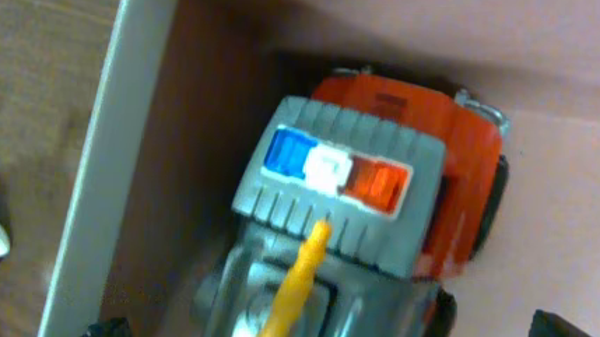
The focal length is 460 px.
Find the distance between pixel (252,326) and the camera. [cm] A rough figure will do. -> About 9 centimetres
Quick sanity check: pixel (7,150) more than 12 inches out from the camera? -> Nope
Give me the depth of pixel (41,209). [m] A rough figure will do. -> About 0.22 metres
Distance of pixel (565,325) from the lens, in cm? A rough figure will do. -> About 8 centimetres
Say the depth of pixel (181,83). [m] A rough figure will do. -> About 0.11 metres
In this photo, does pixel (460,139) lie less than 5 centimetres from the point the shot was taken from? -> Nope
